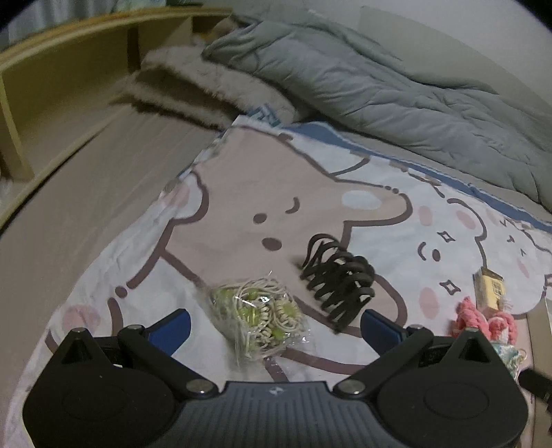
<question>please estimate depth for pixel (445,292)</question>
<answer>Approximately 0.282 m</answer>
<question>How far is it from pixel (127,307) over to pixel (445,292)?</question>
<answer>Approximately 0.376 m</answer>
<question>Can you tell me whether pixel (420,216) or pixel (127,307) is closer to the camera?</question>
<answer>Pixel (127,307)</answer>
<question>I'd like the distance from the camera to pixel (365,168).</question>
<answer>Approximately 0.433 m</answer>
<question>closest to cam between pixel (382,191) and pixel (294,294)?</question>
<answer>Pixel (294,294)</answer>
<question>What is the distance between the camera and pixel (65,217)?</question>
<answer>Approximately 0.313 m</answer>
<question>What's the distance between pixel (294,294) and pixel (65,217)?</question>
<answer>Approximately 0.381 m</answer>
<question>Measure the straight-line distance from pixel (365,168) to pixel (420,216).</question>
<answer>Approximately 0.135 m</answer>
